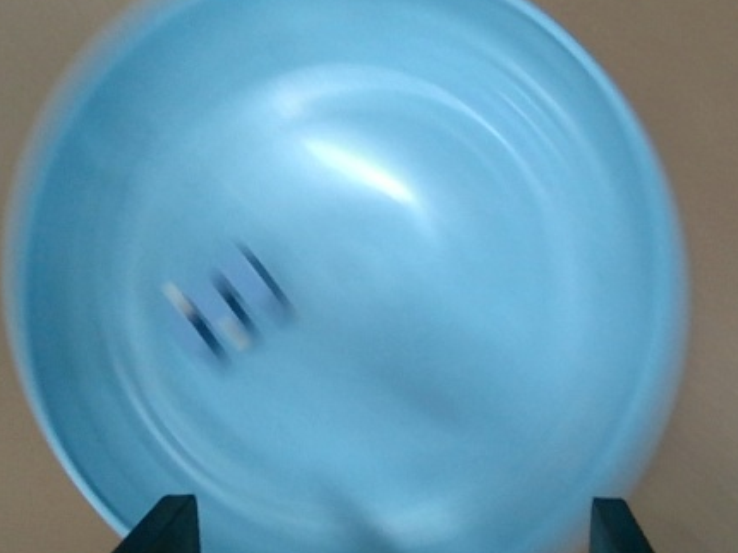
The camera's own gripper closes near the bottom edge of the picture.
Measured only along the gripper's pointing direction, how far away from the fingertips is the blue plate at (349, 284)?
0.055 m.
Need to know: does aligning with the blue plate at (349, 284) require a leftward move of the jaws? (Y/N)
Y.
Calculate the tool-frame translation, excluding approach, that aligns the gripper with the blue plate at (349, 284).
Left by 0.018 m / up by 0.058 m.
